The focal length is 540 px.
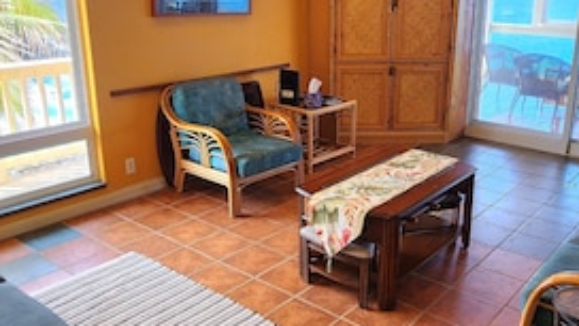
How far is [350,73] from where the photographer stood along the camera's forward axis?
523 centimetres

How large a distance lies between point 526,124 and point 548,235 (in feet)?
7.39

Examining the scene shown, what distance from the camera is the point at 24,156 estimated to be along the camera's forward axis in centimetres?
378

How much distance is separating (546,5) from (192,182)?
144 inches

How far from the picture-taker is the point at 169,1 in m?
4.09

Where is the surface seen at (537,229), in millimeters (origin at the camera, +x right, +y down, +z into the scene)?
(1685, 443, 3487)

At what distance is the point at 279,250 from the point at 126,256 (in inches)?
35.2

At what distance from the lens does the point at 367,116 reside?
5.36 meters

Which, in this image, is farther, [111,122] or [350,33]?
[350,33]

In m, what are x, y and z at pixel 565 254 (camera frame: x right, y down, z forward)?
(1.21, 0.40, 2.24)

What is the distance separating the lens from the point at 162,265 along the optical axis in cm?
325

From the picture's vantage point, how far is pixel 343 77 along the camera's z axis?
524 cm

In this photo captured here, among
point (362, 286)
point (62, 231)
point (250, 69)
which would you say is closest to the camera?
point (362, 286)

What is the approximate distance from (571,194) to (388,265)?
2239 millimetres

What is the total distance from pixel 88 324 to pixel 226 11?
2.72 m

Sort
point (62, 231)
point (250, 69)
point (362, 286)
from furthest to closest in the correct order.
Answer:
1. point (250, 69)
2. point (62, 231)
3. point (362, 286)

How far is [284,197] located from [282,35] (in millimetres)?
1704

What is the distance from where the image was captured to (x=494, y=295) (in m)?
2.79

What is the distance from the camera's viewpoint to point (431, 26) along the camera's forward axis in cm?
510

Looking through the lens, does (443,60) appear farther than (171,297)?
Yes

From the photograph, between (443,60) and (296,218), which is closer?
(296,218)

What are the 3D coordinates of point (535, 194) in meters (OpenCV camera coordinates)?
(1.94, 0.25, 4.05)

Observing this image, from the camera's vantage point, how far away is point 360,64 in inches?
205
